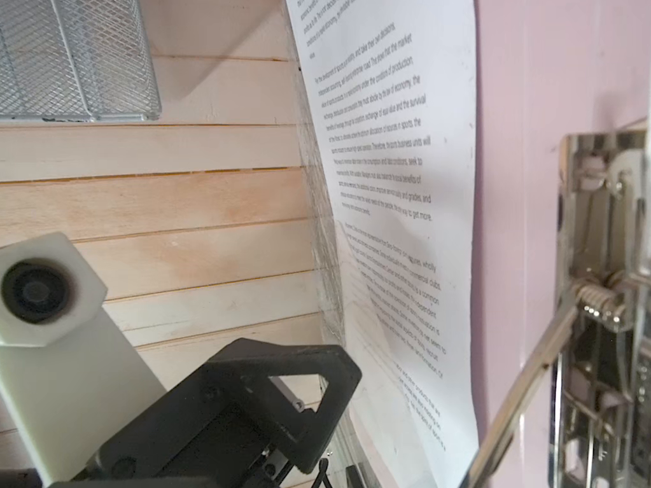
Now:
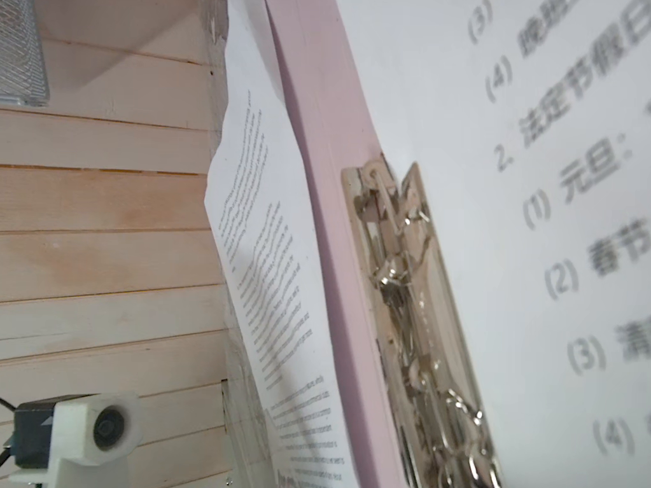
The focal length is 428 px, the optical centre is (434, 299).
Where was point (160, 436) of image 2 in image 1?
hidden
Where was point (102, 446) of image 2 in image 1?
moved
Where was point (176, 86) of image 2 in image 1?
[265, 85]
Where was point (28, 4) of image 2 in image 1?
[141, 26]
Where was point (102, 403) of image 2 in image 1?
moved
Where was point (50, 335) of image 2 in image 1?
[175, 323]
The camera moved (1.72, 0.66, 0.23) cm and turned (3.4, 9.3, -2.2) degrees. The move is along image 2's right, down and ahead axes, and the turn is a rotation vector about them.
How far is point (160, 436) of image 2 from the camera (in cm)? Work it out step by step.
Same point in image 1: hidden, so can't triangulate
Depth by eye ~ 60.8 cm
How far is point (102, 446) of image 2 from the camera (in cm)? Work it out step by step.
Same point in image 1: it moved, so can't triangulate
Depth by eye ~ 22.1 cm
